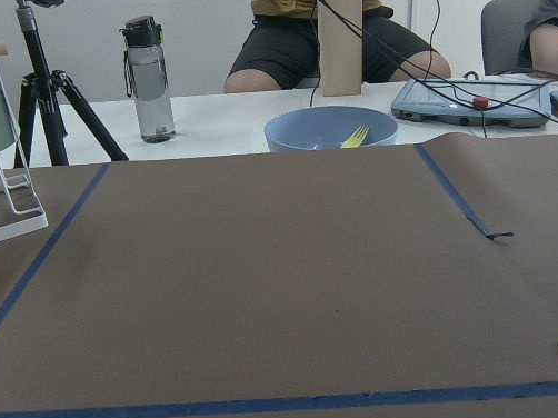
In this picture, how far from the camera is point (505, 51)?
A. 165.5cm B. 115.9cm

A.

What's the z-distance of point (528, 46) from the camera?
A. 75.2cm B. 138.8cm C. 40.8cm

B.

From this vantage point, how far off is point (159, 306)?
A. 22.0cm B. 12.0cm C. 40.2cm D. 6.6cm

C.

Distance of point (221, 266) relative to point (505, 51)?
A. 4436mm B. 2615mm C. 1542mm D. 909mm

C.

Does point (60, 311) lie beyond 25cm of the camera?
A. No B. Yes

B.

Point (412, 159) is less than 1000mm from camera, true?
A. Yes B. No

A.

